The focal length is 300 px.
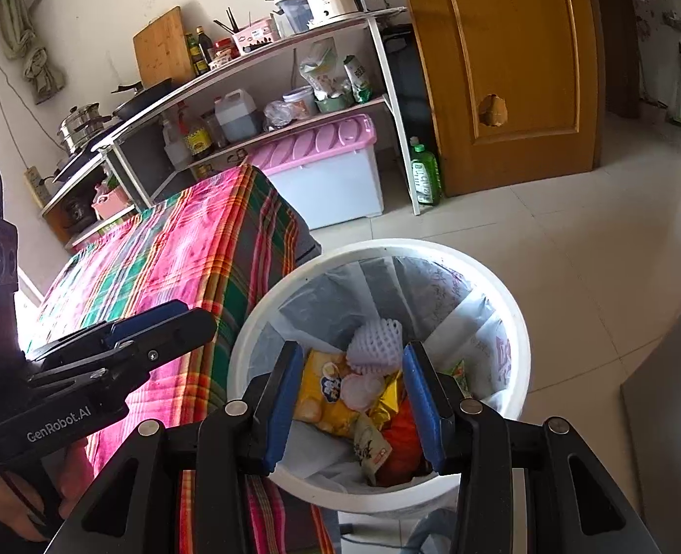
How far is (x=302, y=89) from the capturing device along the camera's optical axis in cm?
106.5

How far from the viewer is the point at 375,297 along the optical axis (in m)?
0.332

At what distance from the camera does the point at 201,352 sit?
0.708 feet

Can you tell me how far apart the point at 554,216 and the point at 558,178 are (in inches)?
11.51

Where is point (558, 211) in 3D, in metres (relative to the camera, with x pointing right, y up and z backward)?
(0.799, 0.243, -0.884)

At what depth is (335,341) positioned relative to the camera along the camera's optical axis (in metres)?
0.349

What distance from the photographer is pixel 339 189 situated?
1039 millimetres

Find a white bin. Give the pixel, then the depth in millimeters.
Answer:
[517,338], 186 millimeters

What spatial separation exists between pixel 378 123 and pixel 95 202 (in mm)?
1303

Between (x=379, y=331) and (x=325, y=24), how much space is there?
812 mm

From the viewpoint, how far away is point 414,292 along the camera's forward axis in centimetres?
31.3

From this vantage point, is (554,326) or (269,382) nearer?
(269,382)

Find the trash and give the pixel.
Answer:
[328, 392]

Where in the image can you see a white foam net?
[377,345]

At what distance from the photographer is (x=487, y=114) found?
85.6 centimetres

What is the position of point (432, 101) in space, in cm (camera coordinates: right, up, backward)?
(29.8, 57.6, -84.0)

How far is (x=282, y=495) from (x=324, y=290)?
0.206m

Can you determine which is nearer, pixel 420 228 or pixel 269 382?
pixel 269 382

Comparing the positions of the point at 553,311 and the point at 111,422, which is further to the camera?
the point at 553,311

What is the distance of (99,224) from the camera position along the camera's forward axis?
106.5 cm
